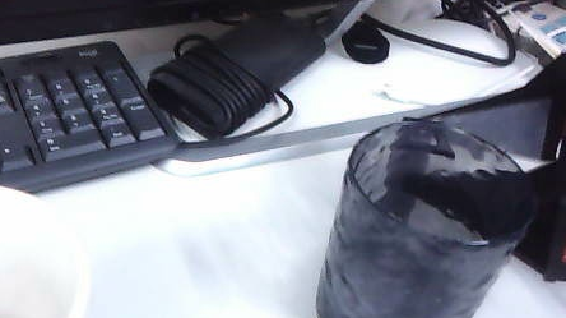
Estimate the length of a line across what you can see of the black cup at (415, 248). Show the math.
True size ~ 6.5 cm
Endpoints: (341, 201), (484, 291)
Size in the image = sqrt((484 - 341)**2 + (291 - 201)**2) = 169 px
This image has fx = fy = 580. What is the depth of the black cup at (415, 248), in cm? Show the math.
Depth = focal length * true size / size in the image = 580 * 6.5 / 169 = 22.3 cm
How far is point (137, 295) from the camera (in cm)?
30.4
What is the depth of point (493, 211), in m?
0.233
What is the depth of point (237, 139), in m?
0.393
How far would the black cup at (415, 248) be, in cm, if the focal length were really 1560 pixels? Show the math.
Depth = focal length * true size / size in the image = 1560 * 6.5 / 169 = 60.0 cm
